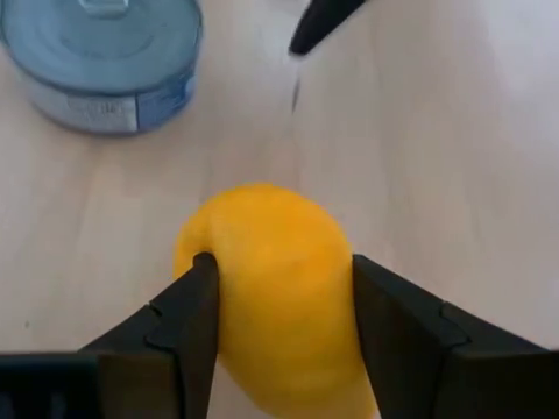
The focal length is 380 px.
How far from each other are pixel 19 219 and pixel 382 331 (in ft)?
0.456

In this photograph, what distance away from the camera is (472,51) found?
27.1 centimetres

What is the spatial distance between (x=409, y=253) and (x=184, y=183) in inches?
4.36

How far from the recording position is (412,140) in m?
0.218

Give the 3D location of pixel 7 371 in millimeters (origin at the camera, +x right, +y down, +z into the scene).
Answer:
(-25, 15, 33)

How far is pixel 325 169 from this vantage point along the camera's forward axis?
7.59 inches

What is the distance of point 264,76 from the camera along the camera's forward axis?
20.9 centimetres

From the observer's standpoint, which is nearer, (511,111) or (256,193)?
(256,193)

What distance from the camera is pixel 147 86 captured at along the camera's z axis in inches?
5.88

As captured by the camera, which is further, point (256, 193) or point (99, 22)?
point (99, 22)

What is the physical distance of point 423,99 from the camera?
0.236 m

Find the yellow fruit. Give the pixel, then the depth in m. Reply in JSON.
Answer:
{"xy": [277, 290], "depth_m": 0.093}

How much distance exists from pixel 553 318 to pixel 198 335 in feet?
0.630

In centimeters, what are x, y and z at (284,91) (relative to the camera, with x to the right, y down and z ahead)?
(0.2, -6.5, 20.8)

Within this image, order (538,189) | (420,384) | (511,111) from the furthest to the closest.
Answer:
(511,111)
(538,189)
(420,384)

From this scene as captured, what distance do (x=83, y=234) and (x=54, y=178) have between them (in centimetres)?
2.9

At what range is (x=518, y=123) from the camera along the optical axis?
0.820 ft

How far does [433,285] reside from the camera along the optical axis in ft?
0.595
